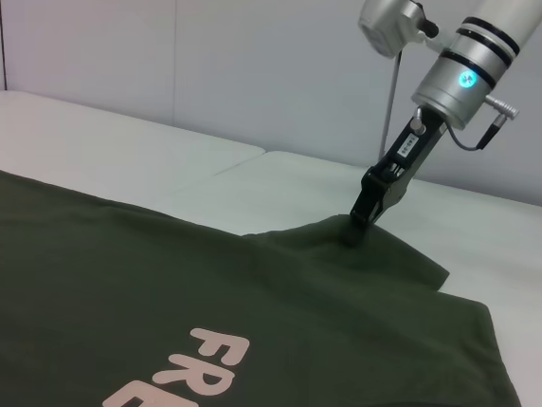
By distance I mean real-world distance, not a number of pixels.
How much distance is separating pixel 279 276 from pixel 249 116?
0.463 m

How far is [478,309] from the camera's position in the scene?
466mm

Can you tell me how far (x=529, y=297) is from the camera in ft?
1.681

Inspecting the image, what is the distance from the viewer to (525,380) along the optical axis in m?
0.396

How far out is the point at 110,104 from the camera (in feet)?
3.333

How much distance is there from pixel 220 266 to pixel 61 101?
682 mm

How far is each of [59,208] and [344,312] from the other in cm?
32.8

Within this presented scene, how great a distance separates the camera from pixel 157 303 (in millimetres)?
446

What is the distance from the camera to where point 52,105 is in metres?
1.021

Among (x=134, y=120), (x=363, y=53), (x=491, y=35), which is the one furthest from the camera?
(x=134, y=120)

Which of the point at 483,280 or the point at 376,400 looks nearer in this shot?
the point at 376,400

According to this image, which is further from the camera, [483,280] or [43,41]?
[43,41]

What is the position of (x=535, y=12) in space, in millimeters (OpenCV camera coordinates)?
(212, -153, 470)

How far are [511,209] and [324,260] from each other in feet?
1.080

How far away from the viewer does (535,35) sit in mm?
713

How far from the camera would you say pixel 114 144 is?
0.845 metres

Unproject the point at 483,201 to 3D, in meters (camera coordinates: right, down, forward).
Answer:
(0.277, -0.002, 0.756)

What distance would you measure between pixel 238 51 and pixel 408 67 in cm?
25.9

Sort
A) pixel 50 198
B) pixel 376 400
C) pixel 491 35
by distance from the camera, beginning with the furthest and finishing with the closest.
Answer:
pixel 50 198 → pixel 491 35 → pixel 376 400

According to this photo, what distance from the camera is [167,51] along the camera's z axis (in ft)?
3.069

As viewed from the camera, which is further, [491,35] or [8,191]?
[8,191]

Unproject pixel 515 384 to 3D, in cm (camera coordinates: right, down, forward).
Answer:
(16.6, 12.3, 39.2)

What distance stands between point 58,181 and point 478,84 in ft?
1.550
